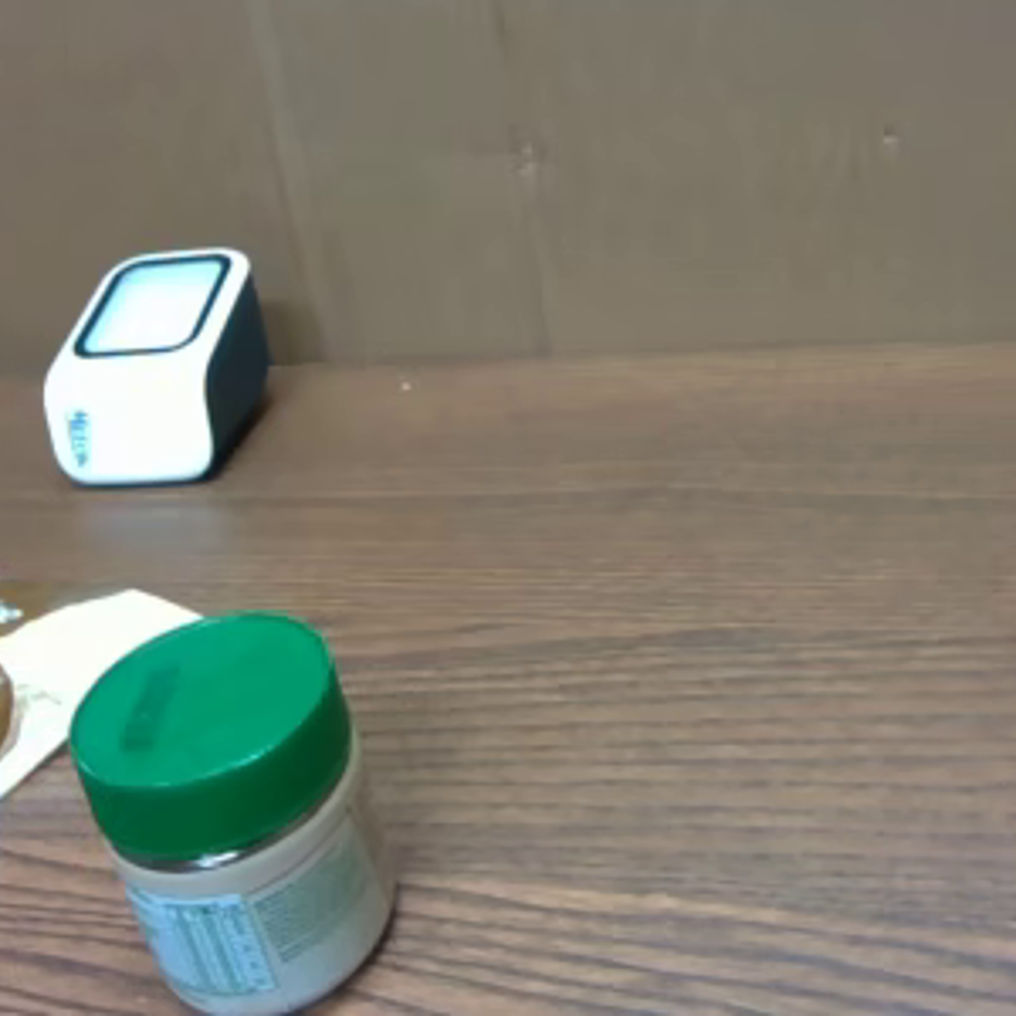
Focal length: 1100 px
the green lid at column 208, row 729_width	6.1 cm
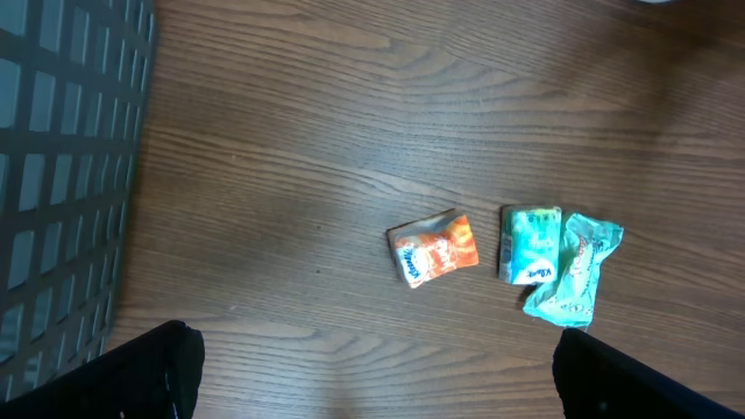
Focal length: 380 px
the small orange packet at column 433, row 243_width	7.5 cm
